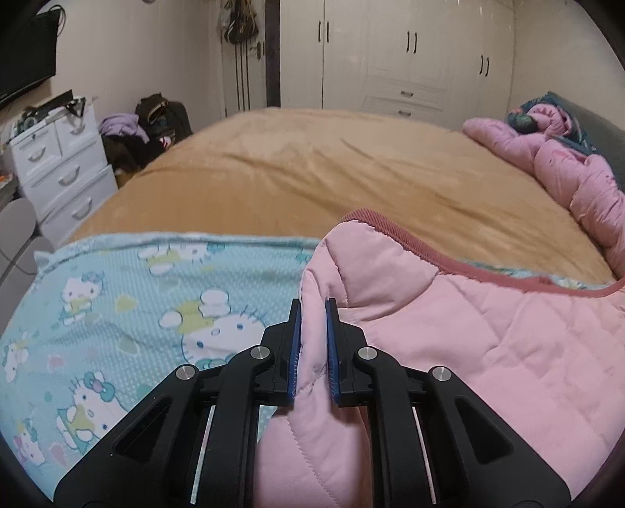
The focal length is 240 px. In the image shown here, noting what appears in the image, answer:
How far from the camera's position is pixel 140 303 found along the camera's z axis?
0.756 feet

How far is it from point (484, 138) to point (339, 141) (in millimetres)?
914

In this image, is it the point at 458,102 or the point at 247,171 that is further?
the point at 458,102

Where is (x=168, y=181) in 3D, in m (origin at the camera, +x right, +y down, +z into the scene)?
(-0.336, -0.160, 0.476)

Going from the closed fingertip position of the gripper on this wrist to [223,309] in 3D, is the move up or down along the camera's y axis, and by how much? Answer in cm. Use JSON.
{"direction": "down", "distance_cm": 3.0}

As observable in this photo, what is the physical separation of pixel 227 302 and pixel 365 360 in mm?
210

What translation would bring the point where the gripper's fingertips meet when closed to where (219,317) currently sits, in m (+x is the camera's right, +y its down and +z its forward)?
(-0.097, 0.037, 0.103)

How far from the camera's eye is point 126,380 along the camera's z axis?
160 millimetres

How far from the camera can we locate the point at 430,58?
4.850 ft

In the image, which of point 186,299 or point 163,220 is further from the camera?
point 163,220

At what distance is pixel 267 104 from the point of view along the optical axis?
83.06 inches

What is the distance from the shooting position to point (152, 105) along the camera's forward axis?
4.124ft

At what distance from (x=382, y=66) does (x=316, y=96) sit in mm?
689

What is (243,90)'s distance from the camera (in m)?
2.19

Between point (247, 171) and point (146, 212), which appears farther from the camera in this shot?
point (247, 171)

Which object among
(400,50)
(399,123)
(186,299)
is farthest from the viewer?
(400,50)

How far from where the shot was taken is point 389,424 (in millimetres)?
46

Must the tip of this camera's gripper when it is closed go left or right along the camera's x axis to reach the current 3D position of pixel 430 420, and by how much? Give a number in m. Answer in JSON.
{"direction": "right", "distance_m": 0.036}

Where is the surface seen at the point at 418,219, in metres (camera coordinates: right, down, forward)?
(0.180, -0.051, 0.377)

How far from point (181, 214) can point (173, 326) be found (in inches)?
8.89

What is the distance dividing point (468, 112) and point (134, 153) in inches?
109.74

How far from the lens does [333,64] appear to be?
65.97 inches

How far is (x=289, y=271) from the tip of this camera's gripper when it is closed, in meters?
0.15

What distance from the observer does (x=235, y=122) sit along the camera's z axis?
0.94 metres

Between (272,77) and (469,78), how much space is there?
1943 millimetres

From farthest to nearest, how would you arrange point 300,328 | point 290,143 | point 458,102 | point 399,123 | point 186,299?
point 458,102
point 399,123
point 290,143
point 186,299
point 300,328

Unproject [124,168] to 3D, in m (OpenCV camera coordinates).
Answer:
(-1.019, -0.439, 0.962)
